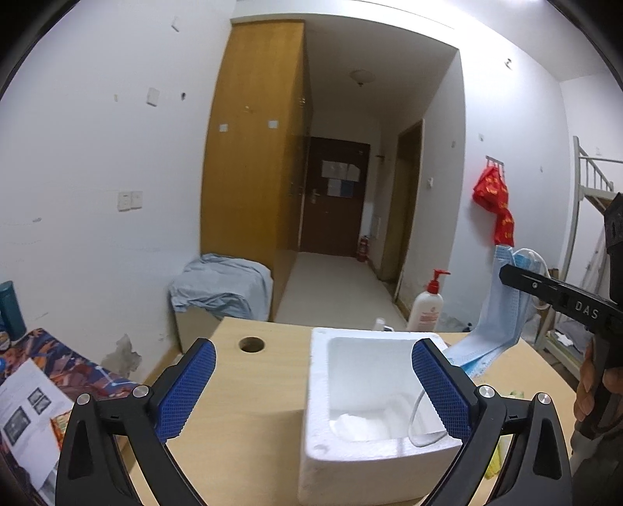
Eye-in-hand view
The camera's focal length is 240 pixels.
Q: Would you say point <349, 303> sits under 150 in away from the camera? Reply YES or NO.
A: YES.
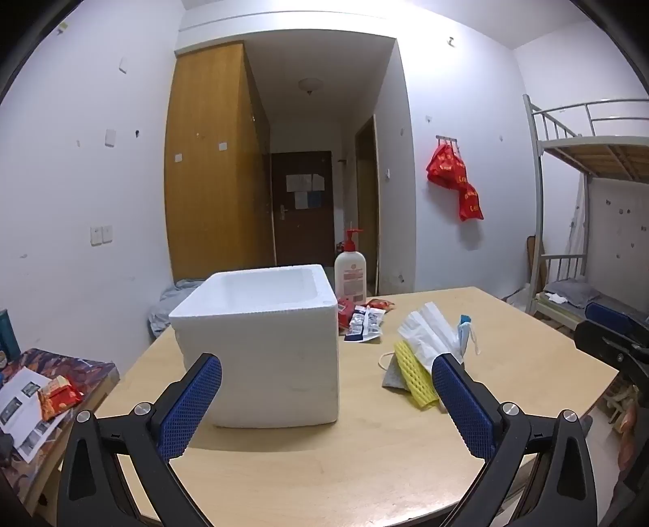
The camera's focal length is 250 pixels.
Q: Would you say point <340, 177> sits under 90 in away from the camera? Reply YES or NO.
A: NO.
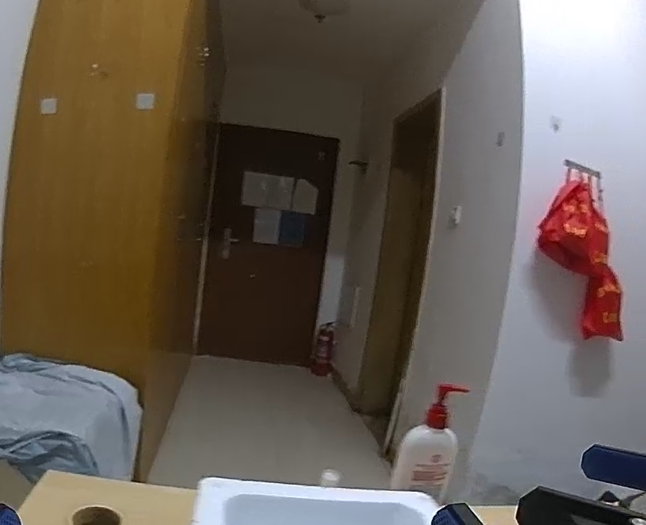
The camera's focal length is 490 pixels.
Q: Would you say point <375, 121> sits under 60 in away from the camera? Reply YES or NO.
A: NO.
